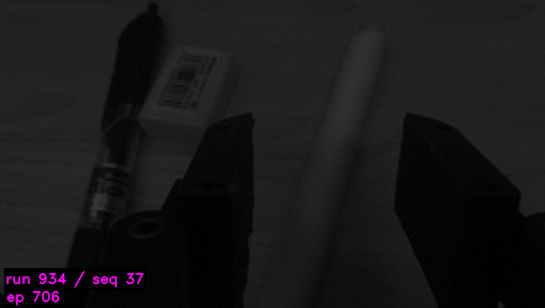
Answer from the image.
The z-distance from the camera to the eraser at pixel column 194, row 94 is 14.5 centimeters.
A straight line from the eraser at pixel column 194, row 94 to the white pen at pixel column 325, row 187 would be 5.1 centimeters long.
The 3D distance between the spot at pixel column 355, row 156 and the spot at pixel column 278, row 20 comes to 6.7 centimeters.
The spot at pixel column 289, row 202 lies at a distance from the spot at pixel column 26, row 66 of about 11.7 centimeters.
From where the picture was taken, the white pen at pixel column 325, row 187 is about 12.8 centimeters away.
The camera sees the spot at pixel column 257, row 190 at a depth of 14.0 centimeters.
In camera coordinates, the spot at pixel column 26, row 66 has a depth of 17.6 centimeters.
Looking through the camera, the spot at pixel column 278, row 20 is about 17.8 centimeters away.
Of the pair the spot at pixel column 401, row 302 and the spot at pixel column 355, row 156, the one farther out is the spot at pixel column 355, row 156.
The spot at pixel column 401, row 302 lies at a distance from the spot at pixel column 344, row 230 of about 2.4 centimeters.
